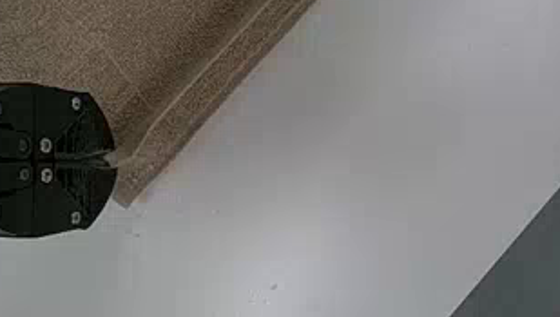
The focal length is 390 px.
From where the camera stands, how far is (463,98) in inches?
12.08

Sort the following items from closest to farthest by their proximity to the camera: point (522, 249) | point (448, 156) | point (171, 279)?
point (171, 279) → point (448, 156) → point (522, 249)

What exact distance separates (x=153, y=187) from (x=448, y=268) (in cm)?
25.4

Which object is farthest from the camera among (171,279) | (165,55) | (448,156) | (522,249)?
(522,249)

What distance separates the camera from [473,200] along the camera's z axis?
33.4 cm

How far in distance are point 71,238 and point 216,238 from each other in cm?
9.6

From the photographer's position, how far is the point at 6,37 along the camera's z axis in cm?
21.0

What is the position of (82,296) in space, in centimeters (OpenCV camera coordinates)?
(-13.5, 9.4, 25.6)

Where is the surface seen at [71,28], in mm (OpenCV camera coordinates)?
(-121, -76, 217)

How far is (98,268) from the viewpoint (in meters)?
0.255

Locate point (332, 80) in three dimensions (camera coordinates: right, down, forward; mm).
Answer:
(35, -53, 272)

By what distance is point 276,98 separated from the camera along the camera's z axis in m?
0.263

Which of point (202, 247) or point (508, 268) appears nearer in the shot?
point (202, 247)

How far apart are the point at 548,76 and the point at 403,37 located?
0.439 feet

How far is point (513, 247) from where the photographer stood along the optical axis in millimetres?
1516

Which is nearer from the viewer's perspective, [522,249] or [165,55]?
[165,55]

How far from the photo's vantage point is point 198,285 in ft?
0.918

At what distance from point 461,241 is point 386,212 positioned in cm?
7.9

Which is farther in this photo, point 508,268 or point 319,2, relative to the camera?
point 508,268

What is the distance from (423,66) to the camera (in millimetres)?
290

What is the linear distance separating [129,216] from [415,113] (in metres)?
0.216

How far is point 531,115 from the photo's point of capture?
0.330 m

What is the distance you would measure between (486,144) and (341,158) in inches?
4.87
